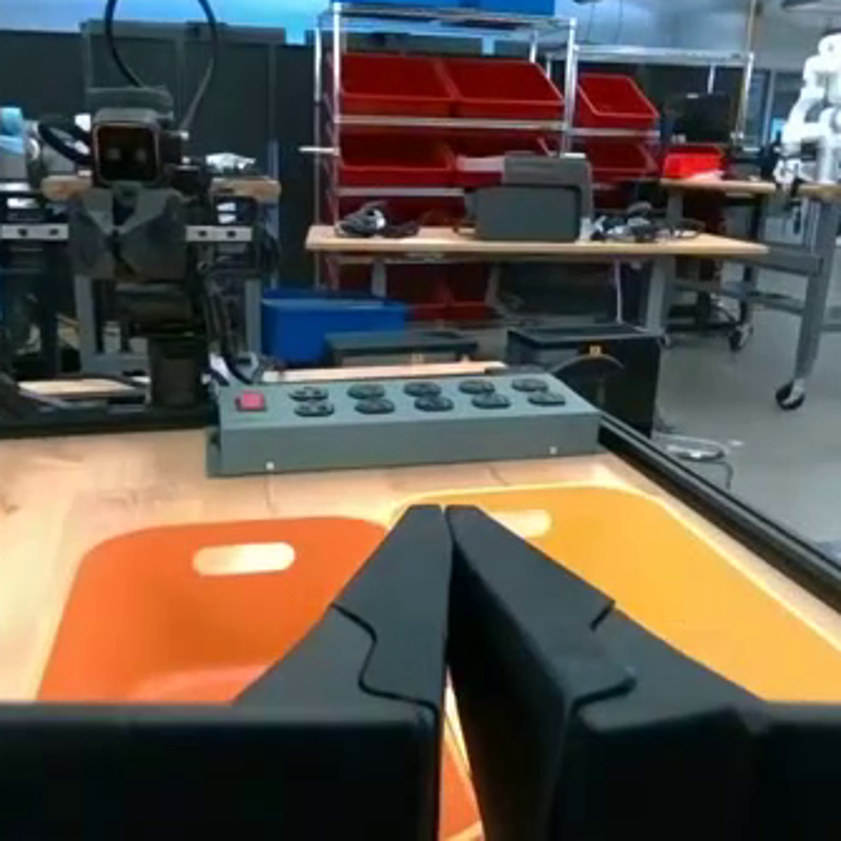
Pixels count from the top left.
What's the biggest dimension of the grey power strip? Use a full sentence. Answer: Physically, the grey power strip is about 31.3 centimeters in length.
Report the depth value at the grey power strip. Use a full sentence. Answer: From the viewpoint of this photo, the grey power strip is 65.6 centimeters away.
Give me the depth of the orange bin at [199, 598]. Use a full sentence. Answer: The photo places the orange bin at [199, 598] at a depth of 37.8 centimeters.
